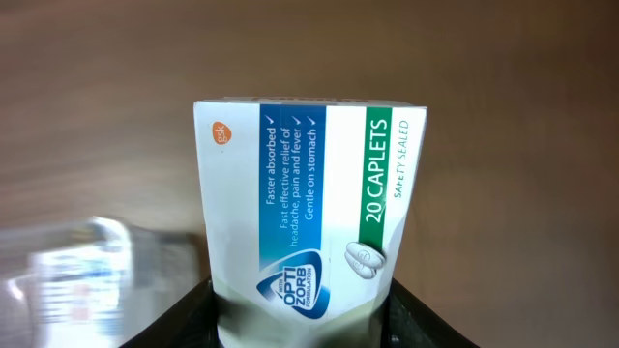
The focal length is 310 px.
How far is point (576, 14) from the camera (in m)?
0.26
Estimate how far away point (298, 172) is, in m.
0.07
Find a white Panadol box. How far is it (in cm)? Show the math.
Position in the image: (308, 159)
Endpoints: (206, 222), (403, 222)
Apparent size = 403 − 206 = 197 px
Physical size ≈ 4.8 cm
Depth = focal length × physical size ÷ apparent size = 310 × 4.8 ÷ 197 = 7.6 cm
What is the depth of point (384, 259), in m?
0.08
